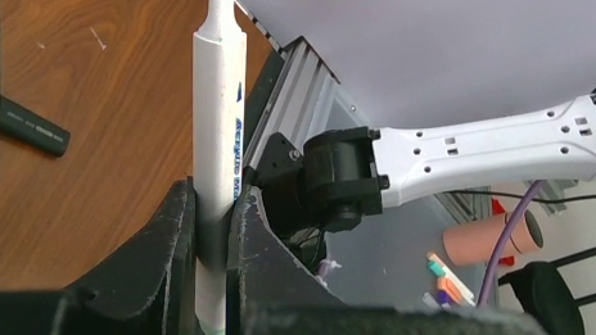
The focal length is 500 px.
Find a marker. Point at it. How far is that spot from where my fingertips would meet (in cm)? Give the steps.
Where the fingertips would meet: at (216, 196), depth ≈ 14.8 cm
Marker: at (220, 41), depth ≈ 11.3 cm
Forward = object depth - fingertip depth = 11.3 - 14.8 = -3.5 cm
Right of the fingertips ≈ 0.3 cm
Down from the fingertips ≈ -4.1 cm
Distance = √(forward² + right² + down²) = √((-3.5)² + 0.3² + (-4.1)²) = 5.4 cm
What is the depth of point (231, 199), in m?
0.130
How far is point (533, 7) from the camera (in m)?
0.622
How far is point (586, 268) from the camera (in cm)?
187.1
